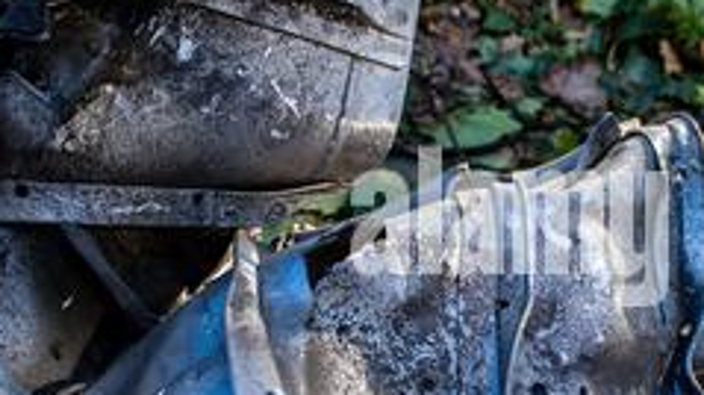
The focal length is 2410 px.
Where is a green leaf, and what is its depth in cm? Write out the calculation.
Pixel: (478, 128)
Edges: (431, 134), (519, 122)
Apparent size = √((519 - 431)² + (134 - 122)²) = 89 px
Actual size ≈ 8.5 cm
Depth = focal length × actual size / apparent size = 2410 × 8.5 / 89 = 230.2 cm
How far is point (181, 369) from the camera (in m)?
1.53
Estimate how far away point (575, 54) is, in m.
2.43
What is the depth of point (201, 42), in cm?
158.4
